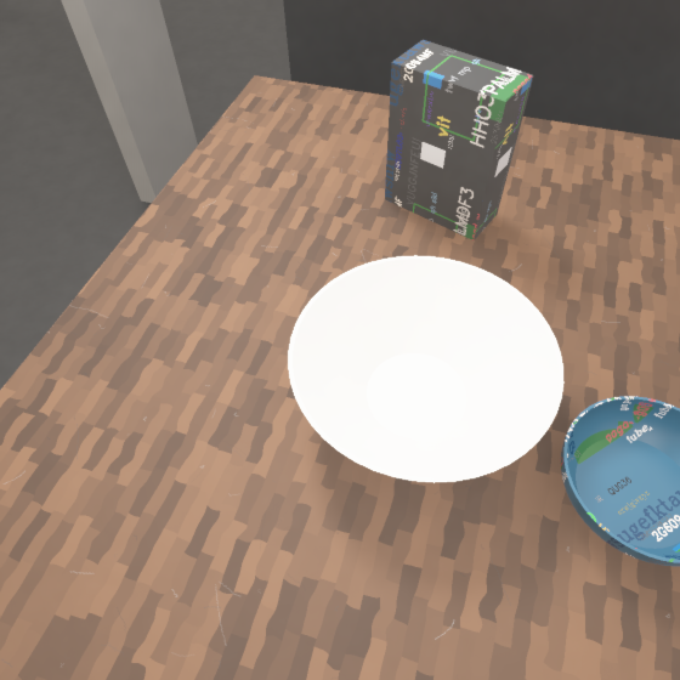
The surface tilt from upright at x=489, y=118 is 0°.
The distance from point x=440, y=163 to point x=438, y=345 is 15.6 centimetres.
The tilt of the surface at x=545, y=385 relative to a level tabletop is 49°.
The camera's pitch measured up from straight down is 36°.
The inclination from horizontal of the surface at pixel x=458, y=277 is 49°.
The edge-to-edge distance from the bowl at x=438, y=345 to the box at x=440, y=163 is 8.4 centimetres.
